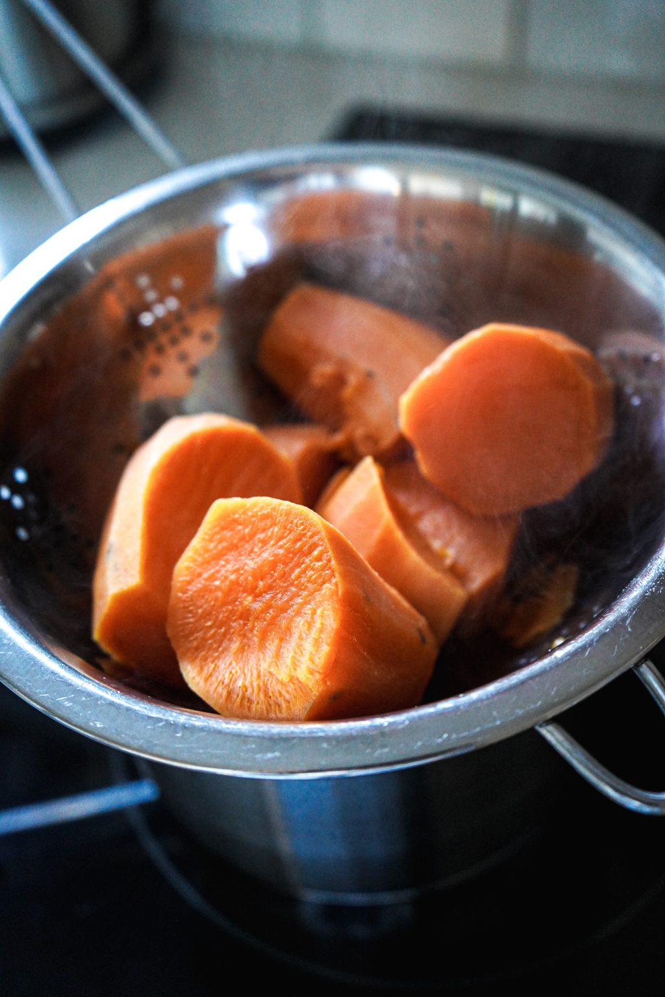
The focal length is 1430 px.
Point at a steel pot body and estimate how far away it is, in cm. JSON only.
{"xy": [372, 820], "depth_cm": 43.6}
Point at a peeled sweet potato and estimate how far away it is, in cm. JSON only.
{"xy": [171, 526], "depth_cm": 45.1}
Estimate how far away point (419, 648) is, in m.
0.42
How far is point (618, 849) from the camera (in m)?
0.50
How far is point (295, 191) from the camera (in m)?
0.54
